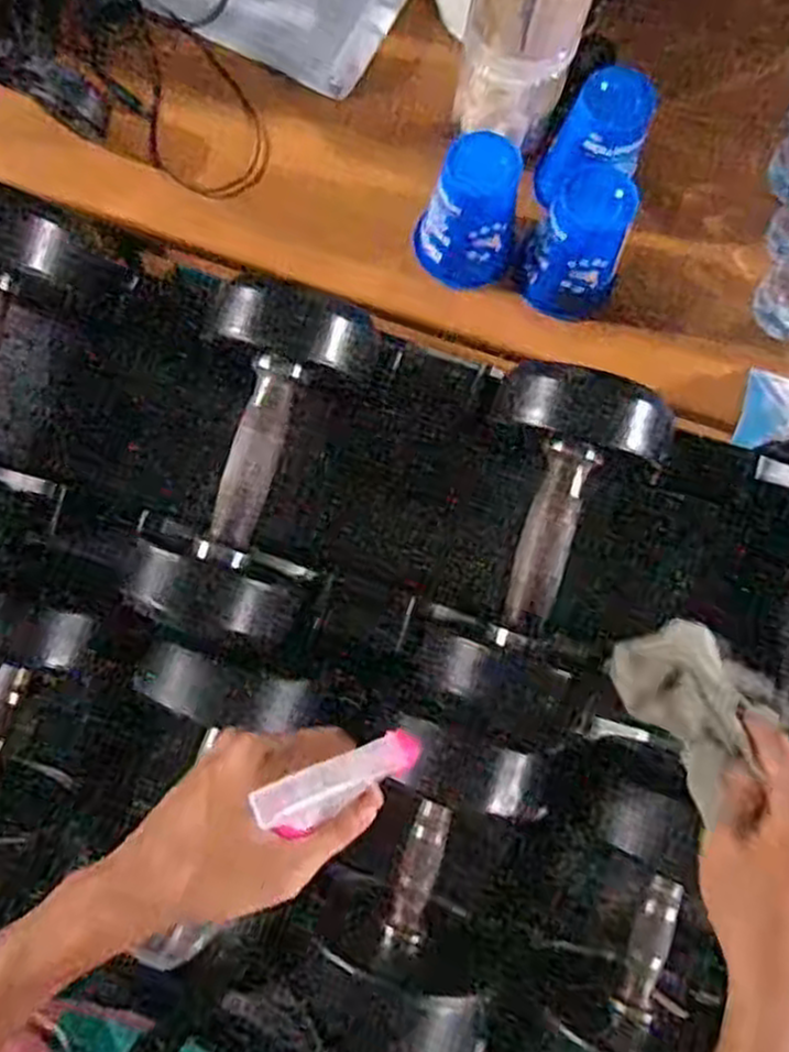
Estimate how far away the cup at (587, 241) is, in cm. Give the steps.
Opposite edges: (604, 163), (555, 319)
True size ~ 13.0 cm
Apparent size = sqrt((604 - 555)**2 + (319 - 163)**2) = 164 px
Focal length ~ 850 px
Distance = focal length * true size / apparent size = 850 * 13.0 / 164 = 67.4 cm
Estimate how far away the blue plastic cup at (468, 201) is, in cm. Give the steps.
Opposite edges: (506, 138), (444, 286)
True size ~ 12.8 cm
Apparent size = sqrt((506 - 444)**2 + (286 - 138)**2) = 160 px
Distance = focal length * true size / apparent size = 850 * 12.8 / 160 = 68.0 cm
